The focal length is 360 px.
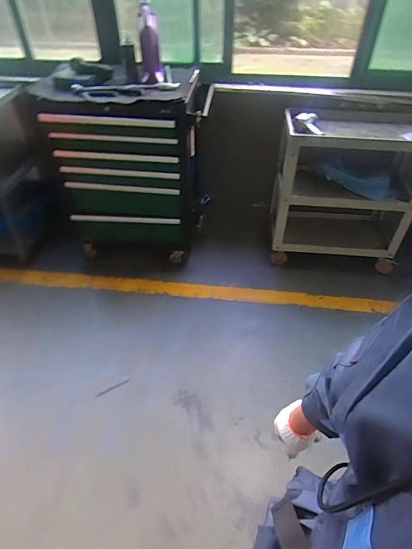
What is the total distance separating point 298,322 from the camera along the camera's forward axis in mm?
1774

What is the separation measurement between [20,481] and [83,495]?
255 millimetres

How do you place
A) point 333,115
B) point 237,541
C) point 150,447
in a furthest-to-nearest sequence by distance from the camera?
1. point 333,115
2. point 150,447
3. point 237,541

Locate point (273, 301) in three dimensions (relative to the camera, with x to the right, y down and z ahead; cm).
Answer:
(35.7, 14.2, 187.1)

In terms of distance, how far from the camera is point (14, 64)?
1.83 metres

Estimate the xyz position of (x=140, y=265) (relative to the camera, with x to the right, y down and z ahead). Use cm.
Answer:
(-38.5, -5.1, 210.6)

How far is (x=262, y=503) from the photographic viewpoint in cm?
124.4

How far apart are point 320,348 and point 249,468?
2.111 ft

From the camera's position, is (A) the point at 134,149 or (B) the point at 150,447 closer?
(B) the point at 150,447

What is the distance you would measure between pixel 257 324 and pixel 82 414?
2.944 ft

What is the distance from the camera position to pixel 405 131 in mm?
1688

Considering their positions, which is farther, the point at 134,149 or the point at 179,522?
the point at 134,149

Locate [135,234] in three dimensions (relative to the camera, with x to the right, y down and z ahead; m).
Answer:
(-0.384, -0.219, 1.951)

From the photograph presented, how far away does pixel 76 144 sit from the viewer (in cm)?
161.3

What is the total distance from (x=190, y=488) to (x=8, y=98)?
1977 millimetres

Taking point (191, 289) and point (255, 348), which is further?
point (191, 289)

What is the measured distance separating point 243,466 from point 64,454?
2.236 ft

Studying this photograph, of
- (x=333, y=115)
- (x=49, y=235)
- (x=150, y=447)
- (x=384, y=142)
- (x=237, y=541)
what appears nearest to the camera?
(x=237, y=541)

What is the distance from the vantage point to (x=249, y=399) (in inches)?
63.08

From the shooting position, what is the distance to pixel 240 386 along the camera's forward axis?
1.64 meters

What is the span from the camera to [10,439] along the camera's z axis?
1411 mm

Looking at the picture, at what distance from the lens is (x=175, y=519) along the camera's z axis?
3.917ft

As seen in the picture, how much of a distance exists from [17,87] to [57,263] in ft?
3.07
